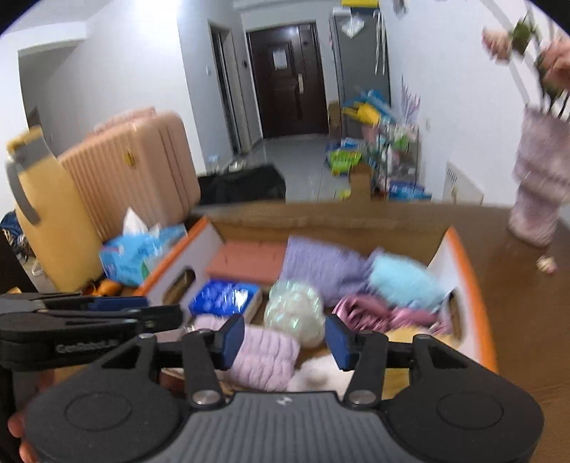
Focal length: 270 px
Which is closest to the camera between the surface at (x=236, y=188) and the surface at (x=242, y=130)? the surface at (x=236, y=188)
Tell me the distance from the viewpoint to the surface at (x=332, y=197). 2.25 metres
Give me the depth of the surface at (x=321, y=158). 3.18 metres
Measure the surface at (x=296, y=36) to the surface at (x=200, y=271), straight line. 4.60 metres
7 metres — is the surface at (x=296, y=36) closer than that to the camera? yes
